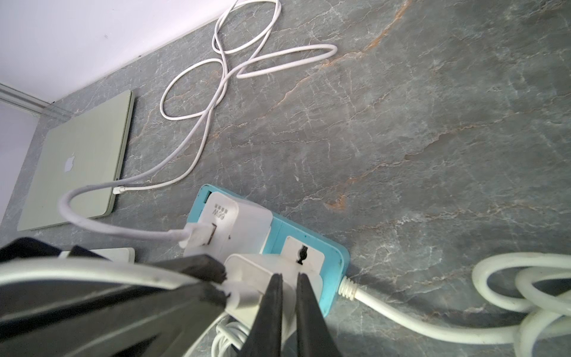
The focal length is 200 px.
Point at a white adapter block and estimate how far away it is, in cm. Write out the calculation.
Position in the image: (241, 220)
Opposite edges: (197, 220), (263, 246)
Apparent size = √((263 - 197)² + (246 - 220)²) = 71 px
Real size ≈ 5.1 cm
Depth = focal length · real size / apparent size = 200 · 5.1 / 71 = 14.4 cm
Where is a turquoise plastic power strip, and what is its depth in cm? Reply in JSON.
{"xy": [282, 228], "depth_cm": 15.9}
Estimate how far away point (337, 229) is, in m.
0.18
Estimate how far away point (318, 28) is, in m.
0.24
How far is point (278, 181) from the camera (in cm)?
21.2
